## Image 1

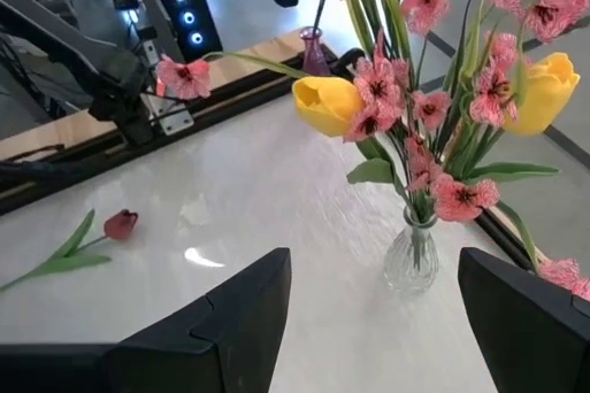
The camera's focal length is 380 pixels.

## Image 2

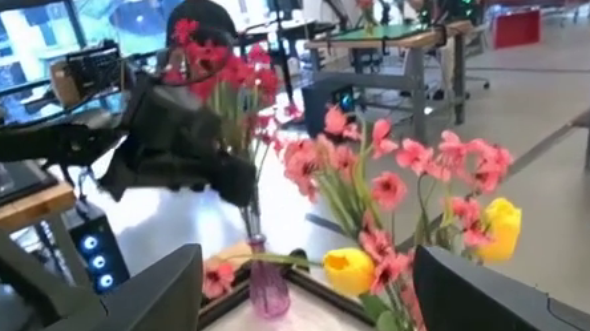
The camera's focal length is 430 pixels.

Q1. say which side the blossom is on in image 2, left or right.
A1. Right.

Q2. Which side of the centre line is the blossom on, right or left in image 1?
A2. Left.

